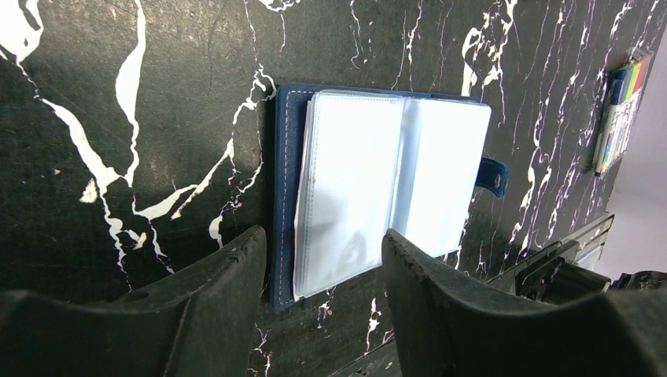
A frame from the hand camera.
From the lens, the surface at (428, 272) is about 0.09 m away.
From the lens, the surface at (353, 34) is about 0.15 m away.
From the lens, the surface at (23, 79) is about 0.09 m away.
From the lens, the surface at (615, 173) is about 0.56 m away.
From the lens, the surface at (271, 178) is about 0.15 m away.
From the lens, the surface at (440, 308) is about 0.07 m away.
